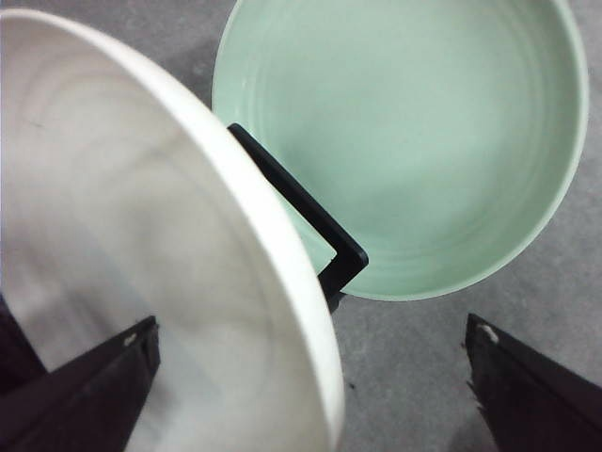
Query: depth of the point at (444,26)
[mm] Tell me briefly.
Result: I'd estimate 215 mm.
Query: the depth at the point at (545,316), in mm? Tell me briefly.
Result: Looks like 321 mm.
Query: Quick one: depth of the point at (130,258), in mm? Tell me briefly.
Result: Approximately 177 mm.
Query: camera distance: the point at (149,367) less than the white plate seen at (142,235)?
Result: yes
